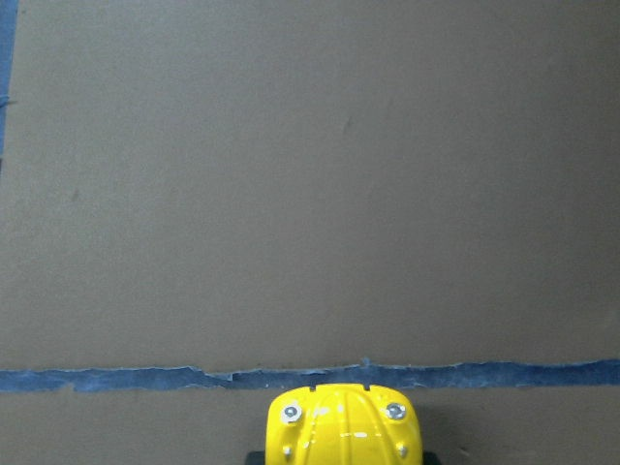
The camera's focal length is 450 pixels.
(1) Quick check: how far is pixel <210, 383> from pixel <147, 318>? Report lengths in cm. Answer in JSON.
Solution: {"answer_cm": 3.9}
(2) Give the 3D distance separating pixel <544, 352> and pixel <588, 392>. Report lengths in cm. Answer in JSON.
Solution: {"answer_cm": 2.2}
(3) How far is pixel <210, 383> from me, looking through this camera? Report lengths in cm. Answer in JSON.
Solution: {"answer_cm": 18.5}
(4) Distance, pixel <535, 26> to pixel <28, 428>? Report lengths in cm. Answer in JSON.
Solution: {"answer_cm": 28.1}
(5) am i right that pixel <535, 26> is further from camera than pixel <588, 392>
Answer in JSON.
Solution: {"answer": true}
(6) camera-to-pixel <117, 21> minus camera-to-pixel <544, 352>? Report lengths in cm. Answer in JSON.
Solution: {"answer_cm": 4.0}
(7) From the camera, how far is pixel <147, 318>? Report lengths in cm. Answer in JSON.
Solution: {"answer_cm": 19.2}
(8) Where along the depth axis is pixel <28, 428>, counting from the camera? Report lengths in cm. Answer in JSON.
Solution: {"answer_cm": 18.7}
